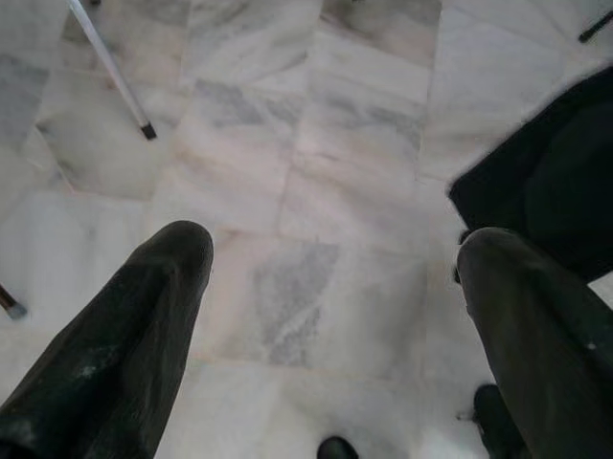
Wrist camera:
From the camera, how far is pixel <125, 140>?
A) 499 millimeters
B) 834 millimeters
B

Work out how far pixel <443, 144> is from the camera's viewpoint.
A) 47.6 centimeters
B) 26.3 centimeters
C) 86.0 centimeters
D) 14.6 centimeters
C

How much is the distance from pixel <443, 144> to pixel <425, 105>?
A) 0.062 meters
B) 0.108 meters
B

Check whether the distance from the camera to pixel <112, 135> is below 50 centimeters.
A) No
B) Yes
A

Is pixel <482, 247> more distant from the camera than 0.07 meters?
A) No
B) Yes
B

